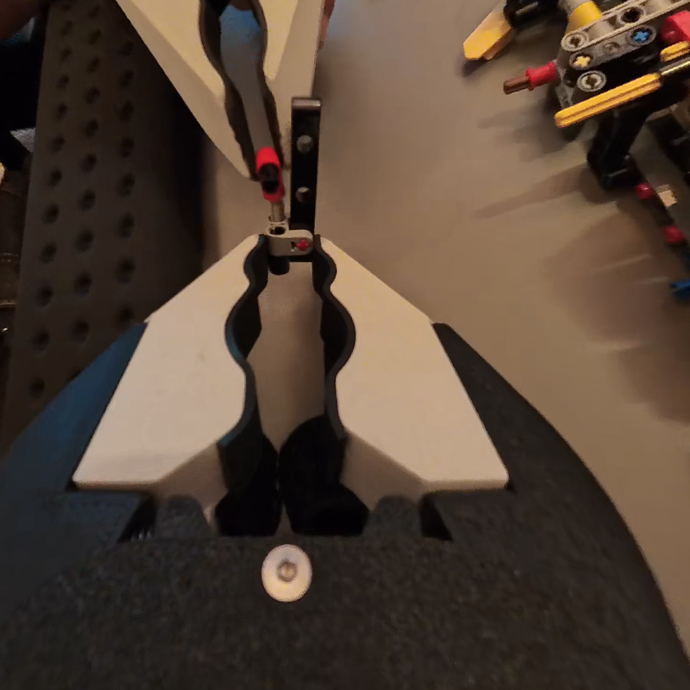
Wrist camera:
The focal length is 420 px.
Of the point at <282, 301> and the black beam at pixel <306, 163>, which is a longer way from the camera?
The point at <282, 301> lies farther out.
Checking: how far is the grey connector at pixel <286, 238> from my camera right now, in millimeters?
129mm from the camera.
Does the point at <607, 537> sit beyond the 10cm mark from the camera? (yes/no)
No
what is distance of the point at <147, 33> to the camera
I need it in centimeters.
Roughly 10.0cm from the viewpoint.
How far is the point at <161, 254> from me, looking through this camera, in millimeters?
That's 165mm.
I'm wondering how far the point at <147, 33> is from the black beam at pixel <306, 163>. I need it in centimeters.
The distance is about 5.8cm.
